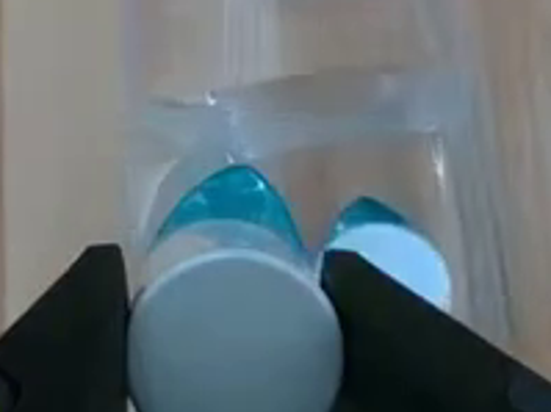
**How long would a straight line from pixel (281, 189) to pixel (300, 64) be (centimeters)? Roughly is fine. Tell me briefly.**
Roughly 4 centimeters.

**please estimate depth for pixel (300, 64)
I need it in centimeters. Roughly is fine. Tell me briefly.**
Roughly 25 centimeters from the viewpoint.

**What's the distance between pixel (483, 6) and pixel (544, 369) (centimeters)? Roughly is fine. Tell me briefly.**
9 centimeters

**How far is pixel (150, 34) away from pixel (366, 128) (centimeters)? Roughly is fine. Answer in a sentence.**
That's roughly 7 centimeters.

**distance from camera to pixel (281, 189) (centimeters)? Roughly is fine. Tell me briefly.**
About 25 centimeters from the camera.

